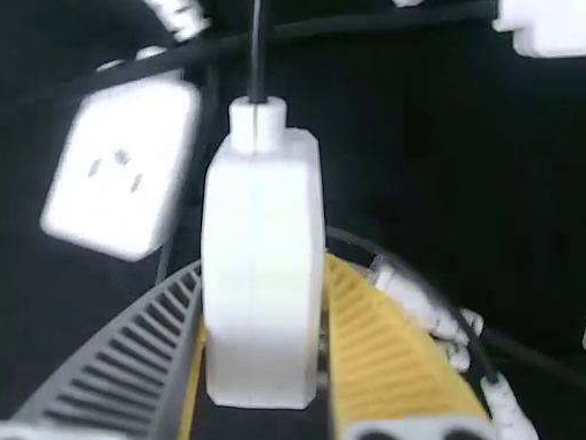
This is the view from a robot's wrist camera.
[request] How far off is the point at 185,196 from the white socket block at 261,268?
A: 2.5 in
B: 0.7 in
C: 1.0 in
D: 1.6 in
[reply] A
[request] Hey, which is nearer the camera, the white socket block at 261,268 or the point at 117,29?
A: the white socket block at 261,268
B: the point at 117,29
[reply] A
[request] Less than 4 in between the lens and the point at 17,439?
A: Yes
B: No
[reply] A
[request] What's the z-distance of the point at 202,414 from the camera?
A: 7.3 in
B: 59.7 in
C: 29.7 in
D: 14.7 in
[reply] A
[request] What is the distance between the camera and the point at 185,196?
A: 3.0 in
B: 13.4 in
C: 28.5 in
D: 6.3 in
[reply] D
